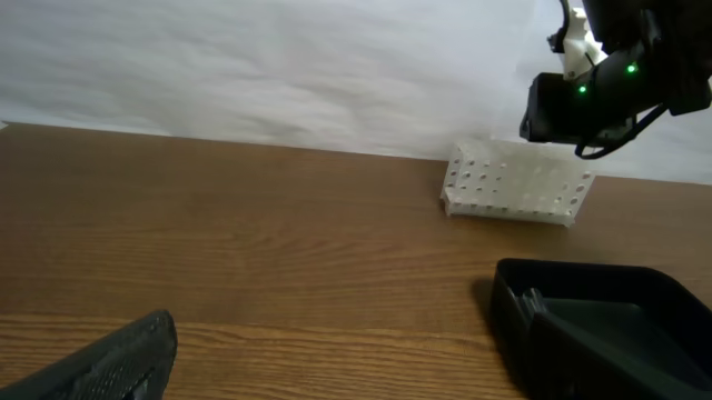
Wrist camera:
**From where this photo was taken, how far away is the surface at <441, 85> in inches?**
22.8

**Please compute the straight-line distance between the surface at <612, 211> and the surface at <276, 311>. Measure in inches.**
20.9

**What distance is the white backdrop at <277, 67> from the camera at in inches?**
22.0

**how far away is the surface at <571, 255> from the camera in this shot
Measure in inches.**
17.3

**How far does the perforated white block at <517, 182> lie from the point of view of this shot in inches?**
18.4

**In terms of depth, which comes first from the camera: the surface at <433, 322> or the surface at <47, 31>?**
surface at <433, 322>

